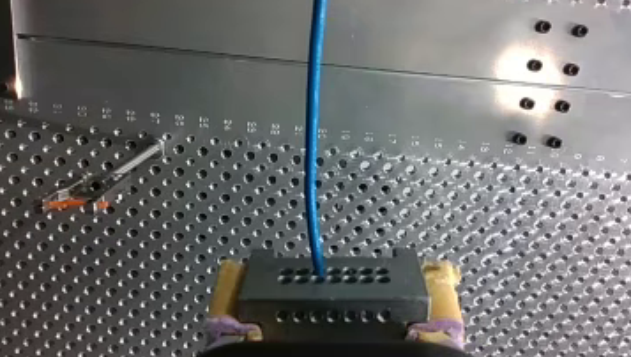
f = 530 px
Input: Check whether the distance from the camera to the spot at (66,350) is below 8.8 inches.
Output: No
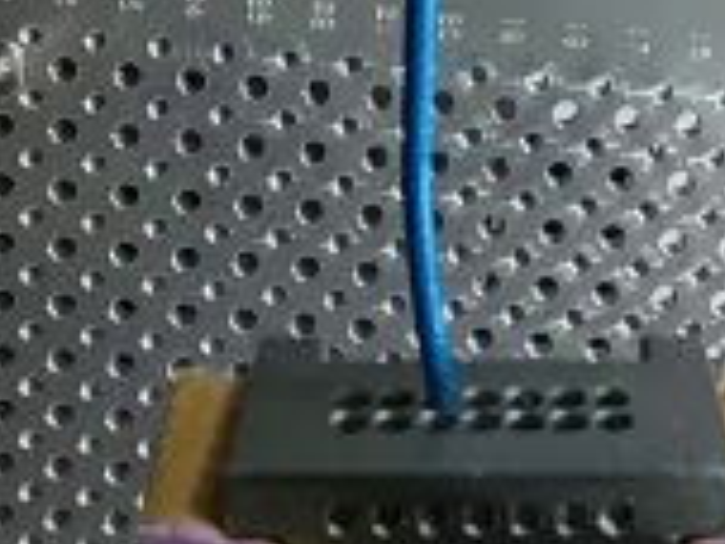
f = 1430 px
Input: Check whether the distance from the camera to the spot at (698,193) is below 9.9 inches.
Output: No
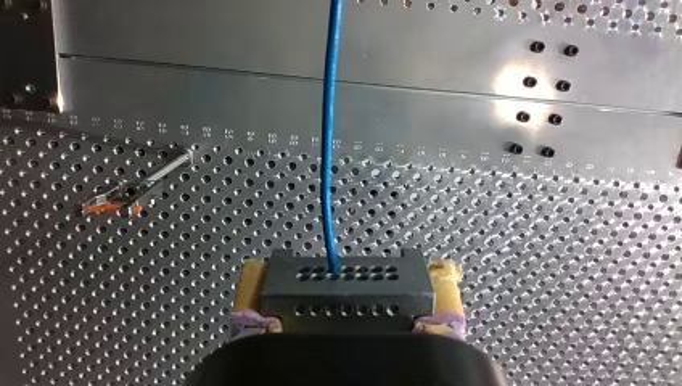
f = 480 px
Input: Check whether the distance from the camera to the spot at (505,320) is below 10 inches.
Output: No
